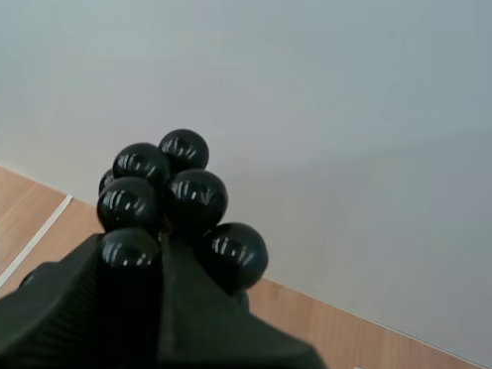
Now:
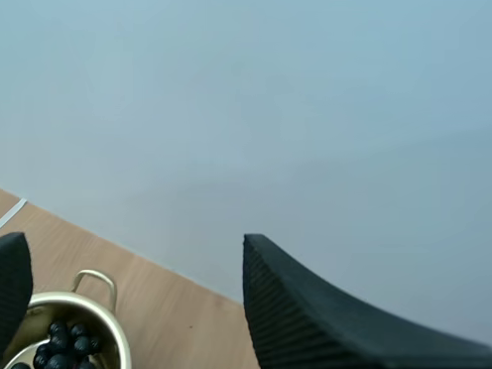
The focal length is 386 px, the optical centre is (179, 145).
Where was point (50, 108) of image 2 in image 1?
[78, 110]
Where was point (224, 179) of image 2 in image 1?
[269, 173]
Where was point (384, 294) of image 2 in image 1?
[465, 288]
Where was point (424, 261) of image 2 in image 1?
out of view
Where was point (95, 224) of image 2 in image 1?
hidden
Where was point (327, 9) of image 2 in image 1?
out of view
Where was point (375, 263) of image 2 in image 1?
[453, 257]
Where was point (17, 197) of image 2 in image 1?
[63, 194]
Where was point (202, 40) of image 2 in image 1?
[227, 27]
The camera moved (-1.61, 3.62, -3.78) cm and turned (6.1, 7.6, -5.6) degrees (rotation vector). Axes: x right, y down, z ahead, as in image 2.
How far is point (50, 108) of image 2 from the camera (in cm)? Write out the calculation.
In image 1: (78, 110)
Lens distortion: small
Corrected for the turn = (78, 110) rotated by (-6.1, -7.6, 5.6) degrees = (24, 138)
Shift in y = 138 - 108 = 30 px
Pixels from centre = 138 - 145 = -7 px
Depth = (focal length · move down - pixels from centre · move ahead) / shift = (386 · 3.62 - (-7) · (-3.78)) / 30 = (1397.32 - 26.46) / 30 = 1370.86 / 30 = 45.7 cm
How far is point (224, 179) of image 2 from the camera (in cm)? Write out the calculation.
In image 1: (269, 173)
Lens distortion: small
Corrected for the turn = (269, 173) rotated by (-6.1, -7.6, 5.6) degrees = (212, 220)
Shift in y = 220 - 179 = 41 px
Pixels from centre = 220 - 145 = 75 px
Depth = (focal length · move down - pixels from centre · move ahead) / shift = (386 · 3.62 - 75 · (-3.78)) / 41 = (1397.32 - (-283.5)) / 41 = 1680.82 / 41 = 41.0 cm
